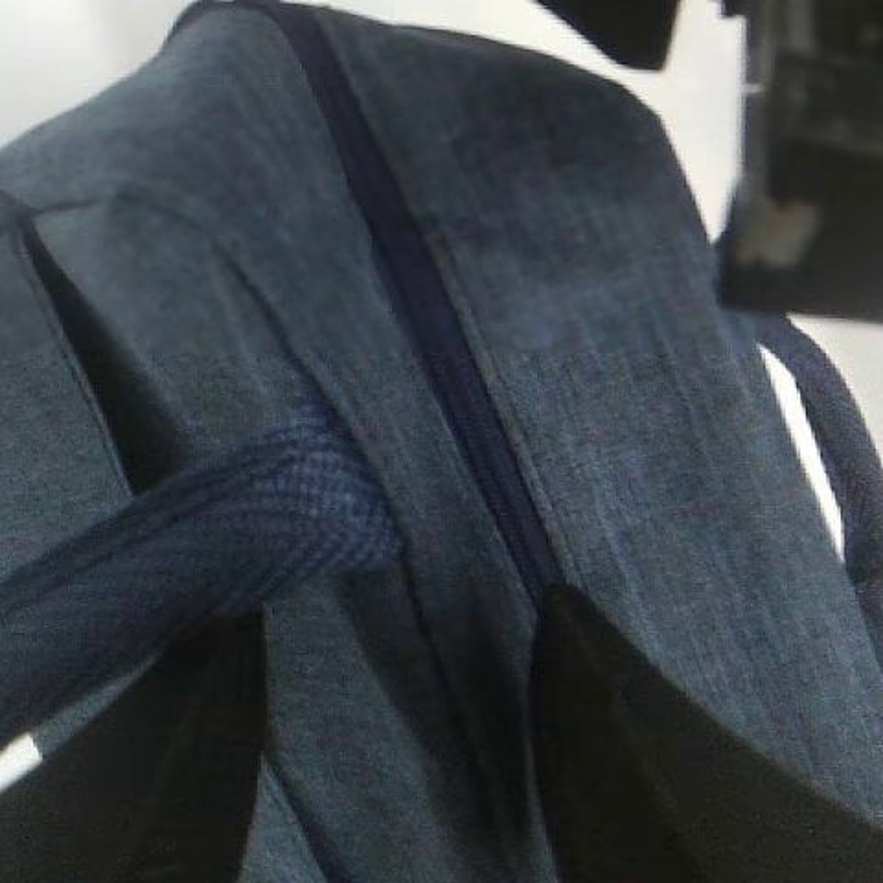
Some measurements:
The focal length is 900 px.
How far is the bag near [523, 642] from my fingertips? 0.6 inches.
